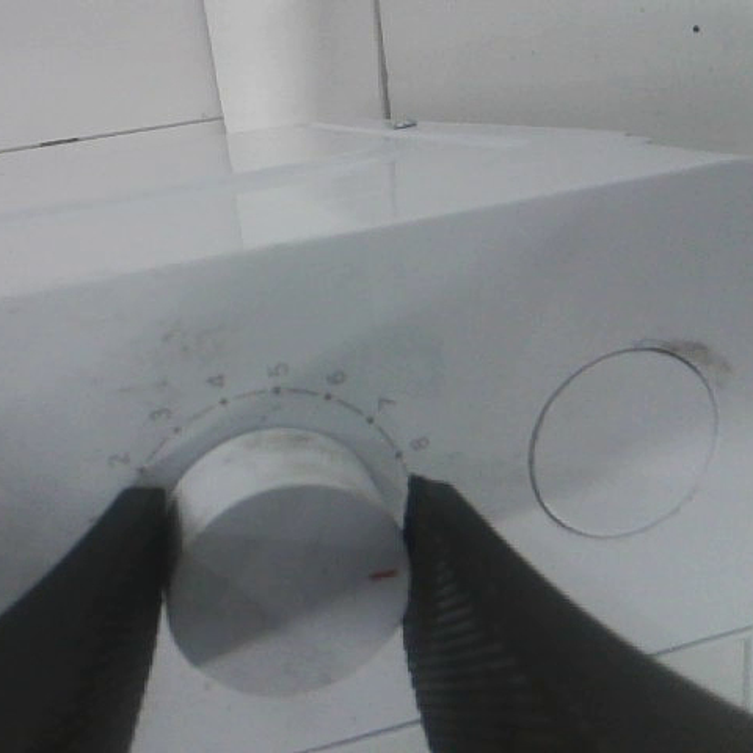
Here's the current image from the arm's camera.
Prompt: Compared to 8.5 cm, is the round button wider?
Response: no

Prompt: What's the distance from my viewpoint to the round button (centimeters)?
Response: 13.8

